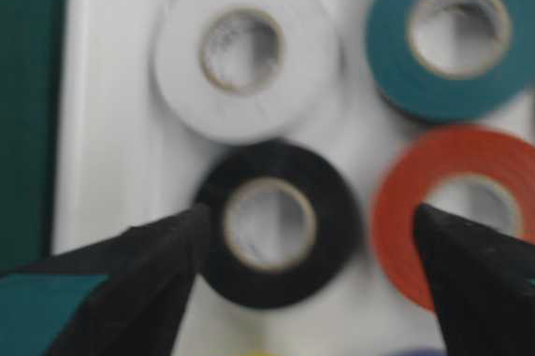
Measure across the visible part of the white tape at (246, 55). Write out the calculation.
Real size ≈ 8.3 cm
Edges: (155, 59), (339, 59)
Size in pixels = 339 - 155 = 184 px
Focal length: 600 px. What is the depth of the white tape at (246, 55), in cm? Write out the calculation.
Distance = focal length * real size / size in pixels = 600 * 8.3 / 184 = 27.1 cm
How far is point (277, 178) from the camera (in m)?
0.242
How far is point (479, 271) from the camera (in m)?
0.117
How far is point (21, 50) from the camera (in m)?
0.294
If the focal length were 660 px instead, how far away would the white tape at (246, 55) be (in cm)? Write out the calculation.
Distance = focal length * real size / size in pixels = 660 * 8.3 / 184 = 29.8 cm
